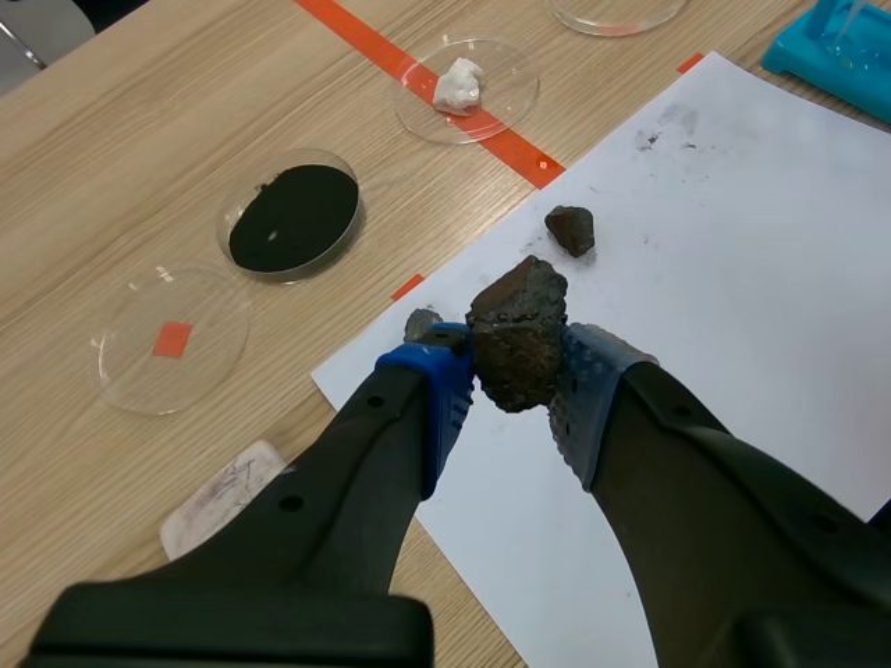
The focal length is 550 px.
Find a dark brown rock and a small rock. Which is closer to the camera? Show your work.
Dark brown rock: pixel (518, 333), depth: about 13.7 cm
Small rock: pixel (570, 230), depth: about 27.1 cm
Compare the depths: 13.7 < 27.1
Closer to the camera: dark brown rock
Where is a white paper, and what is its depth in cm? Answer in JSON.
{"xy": [724, 251], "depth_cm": 26.8}
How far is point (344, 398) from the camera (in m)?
0.270
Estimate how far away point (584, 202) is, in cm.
29.4
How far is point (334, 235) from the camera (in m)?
0.309
